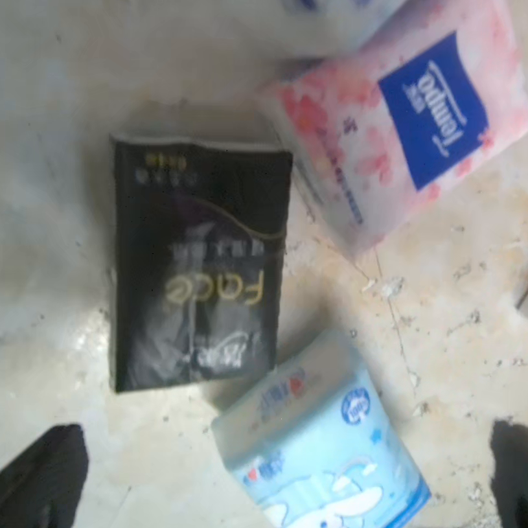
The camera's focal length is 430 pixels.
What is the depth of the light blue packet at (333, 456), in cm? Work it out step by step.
True size ≈ 4.8 cm
Edge pixels: (262, 511), (387, 415)
Size in pixels = √((387 − 262)² + (511 − 415)²) = 158 px
Distance = focal length × true size ÷ size in pixels = 430 × 4.8 ÷ 158 = 13.1 cm
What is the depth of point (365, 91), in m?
0.114
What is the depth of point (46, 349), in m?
0.127
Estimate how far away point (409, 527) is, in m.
0.202
